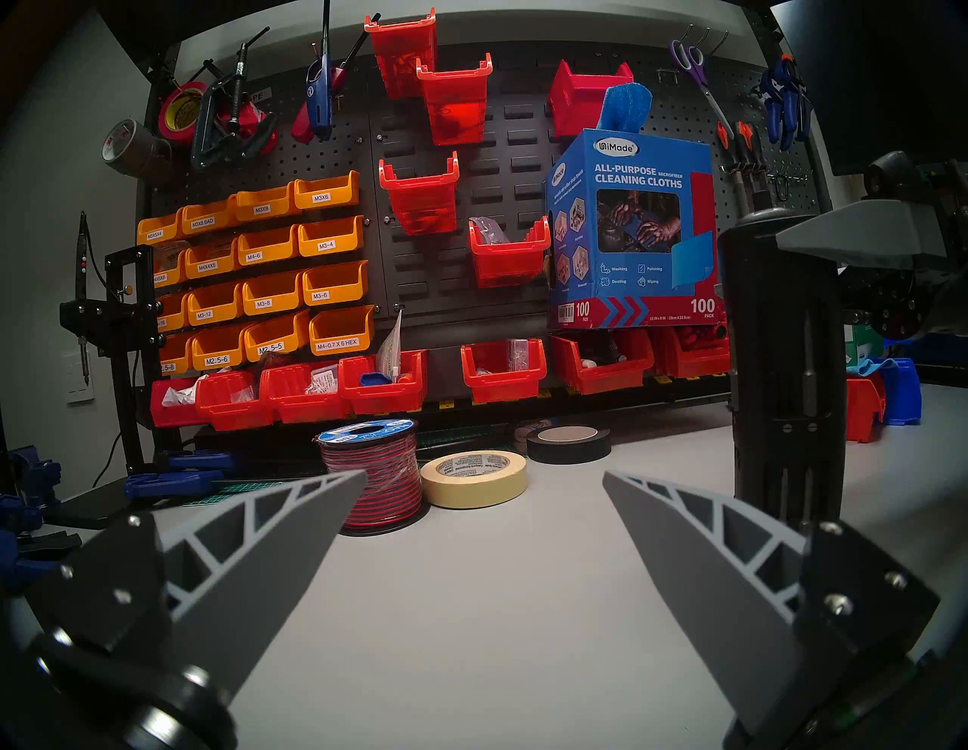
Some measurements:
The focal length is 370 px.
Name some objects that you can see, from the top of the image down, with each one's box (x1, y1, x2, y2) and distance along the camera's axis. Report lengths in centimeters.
1. red plastic bin: [364, 8, 437, 99]; 46.3 cm
2. purple scissors: [669, 25, 735, 142]; 52.7 cm
3. red plastic bin: [416, 53, 493, 146]; 47.8 cm
4. red plastic bin: [548, 60, 634, 138]; 50.3 cm
5. blue cleaning cloths box: [546, 129, 725, 329]; 41.8 cm
6. red plastic bin: [379, 151, 459, 236]; 48.2 cm
7. red plastic bin: [468, 216, 551, 288]; 48.4 cm
8. red plastic bin: [648, 324, 731, 377]; 47.0 cm
9. red plastic bin: [551, 328, 654, 395]; 47.8 cm
10. red plastic bin: [461, 339, 547, 403]; 45.8 cm
11. red plastic bin: [338, 350, 427, 415]; 45.8 cm
12. red plastic bin: [261, 363, 350, 423]; 47.7 cm
13. red plastic bin: [195, 370, 274, 431]; 45.9 cm
14. red plastic bin: [150, 377, 207, 428]; 46.1 cm
15. black tape roll: [526, 425, 611, 465]; 43.7 cm
16. beige masking tape roll: [421, 450, 528, 509]; 35.1 cm
17. blue clamp: [124, 470, 224, 500]; 40.7 cm

